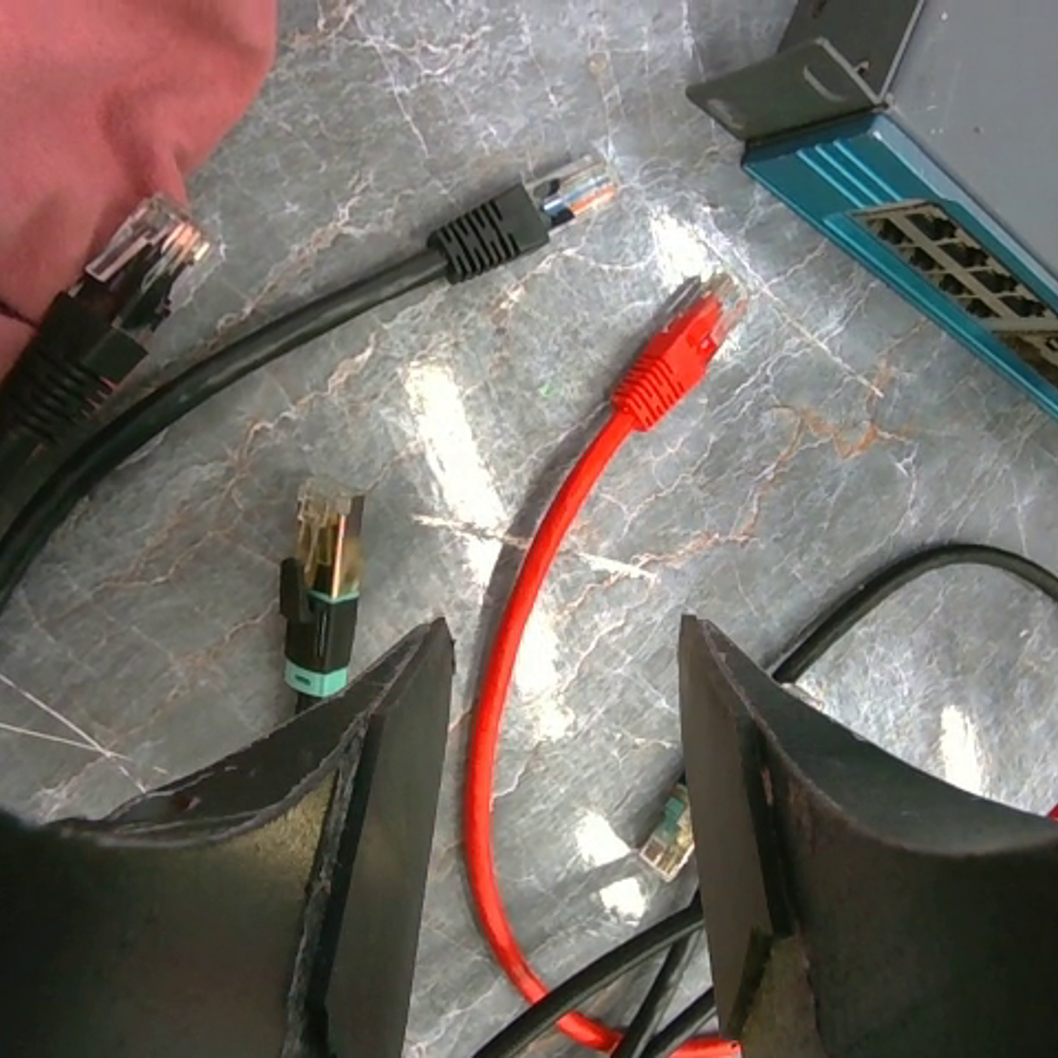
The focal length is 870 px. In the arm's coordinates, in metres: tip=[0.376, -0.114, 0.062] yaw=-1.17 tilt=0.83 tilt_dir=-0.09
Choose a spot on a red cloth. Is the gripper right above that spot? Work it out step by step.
Red cloth: at (18, 120)
Where the gripper would land: (457, 579)
Gap right in the picture ≈ -0.074 m
Gap up in the picture ≈ 0.079 m
Picture right, in the arm's axes = (cos(yaw), sin(yaw)) = (cos(-1.17), sin(-1.17)) = (0.390, -0.921)
Picture up, in the arm's axes = (-sin(yaw), cos(yaw)) = (0.921, 0.390)
Move = gap right × picture right + gap up × picture up = -0.074 × (0.390, -0.921) + 0.079 × (0.921, 0.390) = (0.044, 0.099) m
New position = tip + move = (0.376, -0.114) + (0.044, 0.099) = (0.420, -0.015) m
Length of the move = √(0.044² + 0.099²) = 0.108 m
Lined up (within 0.02 m)? 0.108 ≥ 0.02, so no
